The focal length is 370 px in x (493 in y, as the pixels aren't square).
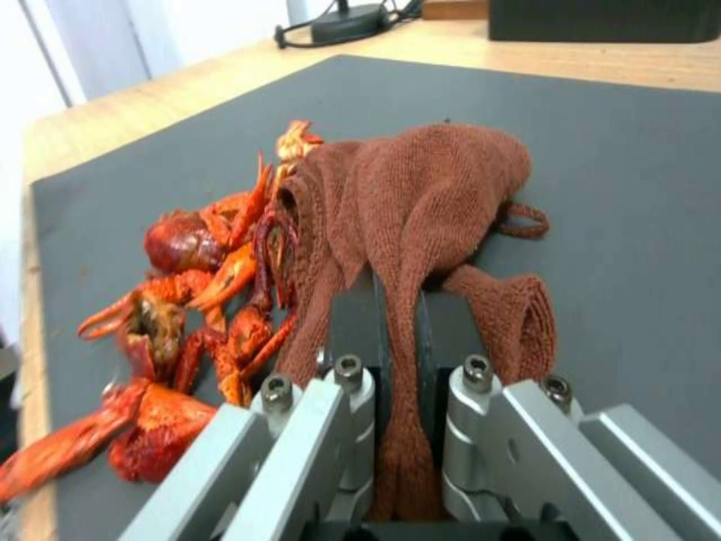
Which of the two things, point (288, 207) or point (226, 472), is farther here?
point (288, 207)

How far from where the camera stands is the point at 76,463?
0.489 feet

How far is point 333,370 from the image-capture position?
92 millimetres

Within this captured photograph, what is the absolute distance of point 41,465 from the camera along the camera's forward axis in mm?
145

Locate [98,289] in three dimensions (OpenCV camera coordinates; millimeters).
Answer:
(-168, 8, 234)

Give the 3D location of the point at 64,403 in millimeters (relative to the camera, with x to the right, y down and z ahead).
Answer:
(-141, 47, 174)

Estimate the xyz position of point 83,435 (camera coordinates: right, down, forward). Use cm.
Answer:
(-11.4, 5.0, 15.0)

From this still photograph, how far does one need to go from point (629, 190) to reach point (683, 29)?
232 mm

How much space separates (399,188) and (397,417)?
0.070m

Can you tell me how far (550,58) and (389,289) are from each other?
380 millimetres

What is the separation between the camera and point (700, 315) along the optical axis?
0.506ft

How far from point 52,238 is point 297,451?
0.330 metres

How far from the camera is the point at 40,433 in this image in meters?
0.164

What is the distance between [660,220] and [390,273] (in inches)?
6.65

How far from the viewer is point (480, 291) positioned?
0.127 m

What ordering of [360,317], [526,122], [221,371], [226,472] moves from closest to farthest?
[226,472] → [360,317] → [221,371] → [526,122]

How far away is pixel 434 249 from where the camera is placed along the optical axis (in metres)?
0.127

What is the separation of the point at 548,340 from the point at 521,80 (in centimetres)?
30.0

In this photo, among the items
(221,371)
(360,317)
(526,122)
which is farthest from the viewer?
(526,122)

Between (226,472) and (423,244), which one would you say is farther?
(423,244)

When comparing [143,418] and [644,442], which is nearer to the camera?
[644,442]

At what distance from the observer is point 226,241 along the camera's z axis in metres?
0.208

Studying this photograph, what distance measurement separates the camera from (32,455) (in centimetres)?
14.6
